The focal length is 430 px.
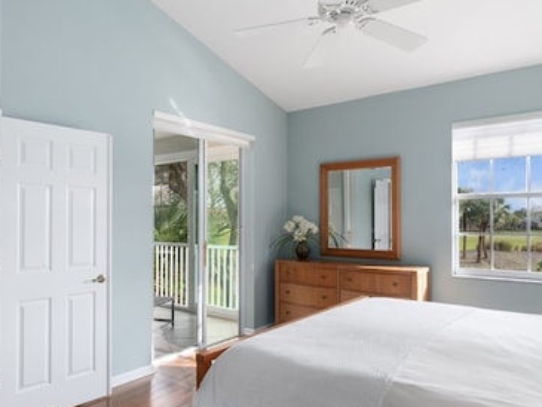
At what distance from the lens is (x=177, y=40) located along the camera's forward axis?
4.11m

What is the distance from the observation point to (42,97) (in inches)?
120

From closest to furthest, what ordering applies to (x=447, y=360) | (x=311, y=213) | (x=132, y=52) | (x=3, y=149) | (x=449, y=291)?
(x=447, y=360), (x=3, y=149), (x=132, y=52), (x=449, y=291), (x=311, y=213)

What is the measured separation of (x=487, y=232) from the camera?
4.36 meters

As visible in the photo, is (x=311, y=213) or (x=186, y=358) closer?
(x=186, y=358)

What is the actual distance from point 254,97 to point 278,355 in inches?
146

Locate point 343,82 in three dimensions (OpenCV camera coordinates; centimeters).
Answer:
(81, -134, 478)

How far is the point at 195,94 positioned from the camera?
4.27 metres

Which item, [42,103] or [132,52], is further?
[132,52]

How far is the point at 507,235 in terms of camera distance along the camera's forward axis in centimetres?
426

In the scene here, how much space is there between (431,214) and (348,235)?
1008 millimetres

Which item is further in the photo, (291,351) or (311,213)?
(311,213)

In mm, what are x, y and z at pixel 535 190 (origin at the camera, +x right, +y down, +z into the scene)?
(2527, -118, 4125)

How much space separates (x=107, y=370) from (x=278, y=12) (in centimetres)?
324

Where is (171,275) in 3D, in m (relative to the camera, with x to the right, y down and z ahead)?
(-1.13, 0.82, 4.83)

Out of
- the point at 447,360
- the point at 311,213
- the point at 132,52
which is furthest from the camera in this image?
the point at 311,213

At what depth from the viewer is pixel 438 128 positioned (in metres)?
4.57

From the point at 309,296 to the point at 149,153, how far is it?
242cm

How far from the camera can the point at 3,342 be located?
2.70 meters

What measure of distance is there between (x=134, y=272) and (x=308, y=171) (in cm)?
269

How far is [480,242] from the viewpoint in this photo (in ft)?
14.4

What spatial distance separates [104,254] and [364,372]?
2.31 metres

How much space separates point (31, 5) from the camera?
9.82 feet
